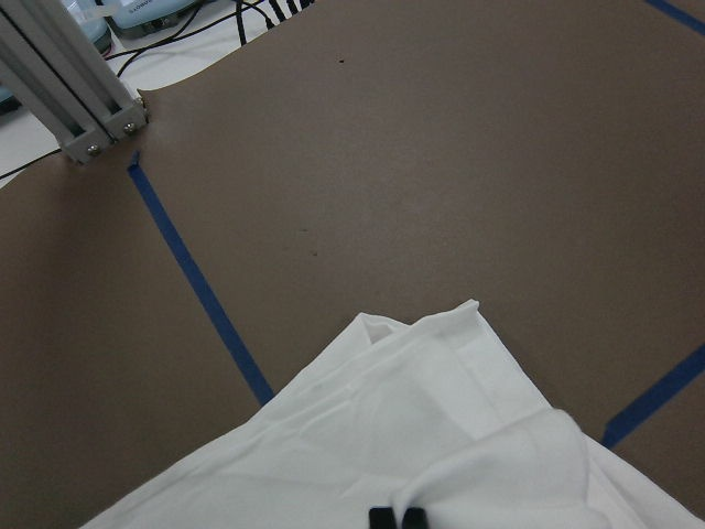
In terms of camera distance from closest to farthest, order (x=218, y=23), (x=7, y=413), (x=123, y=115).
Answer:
(x=7, y=413) → (x=123, y=115) → (x=218, y=23)

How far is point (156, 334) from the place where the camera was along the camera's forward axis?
32.6 cm

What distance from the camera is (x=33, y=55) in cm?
32.4

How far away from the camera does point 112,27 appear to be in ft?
2.074

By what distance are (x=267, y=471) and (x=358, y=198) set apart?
0.180m

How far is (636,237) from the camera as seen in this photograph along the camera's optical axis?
303 millimetres

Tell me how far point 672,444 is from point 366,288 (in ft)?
0.589

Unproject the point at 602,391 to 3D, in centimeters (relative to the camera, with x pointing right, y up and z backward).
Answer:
(13.0, -6.8, -26.7)

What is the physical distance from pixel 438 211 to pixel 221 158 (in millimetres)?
171

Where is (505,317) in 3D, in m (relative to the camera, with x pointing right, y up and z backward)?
(0.087, -0.032, -0.292)

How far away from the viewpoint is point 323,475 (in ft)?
0.878

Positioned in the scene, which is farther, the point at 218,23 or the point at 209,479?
the point at 218,23

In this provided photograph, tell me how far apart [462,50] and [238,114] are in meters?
0.183

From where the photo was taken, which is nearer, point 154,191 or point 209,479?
point 209,479

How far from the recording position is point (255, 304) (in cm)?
32.4

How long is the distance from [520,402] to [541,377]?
0.063ft

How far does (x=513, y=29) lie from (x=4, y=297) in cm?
42.8

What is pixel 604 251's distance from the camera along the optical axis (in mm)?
302

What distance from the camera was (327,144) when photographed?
0.375 meters

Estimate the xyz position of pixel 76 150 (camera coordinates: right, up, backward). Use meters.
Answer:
(-0.212, 0.086, -0.388)

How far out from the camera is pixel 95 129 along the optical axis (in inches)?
15.13

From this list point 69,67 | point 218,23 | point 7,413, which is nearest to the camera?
point 7,413

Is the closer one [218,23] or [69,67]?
[69,67]
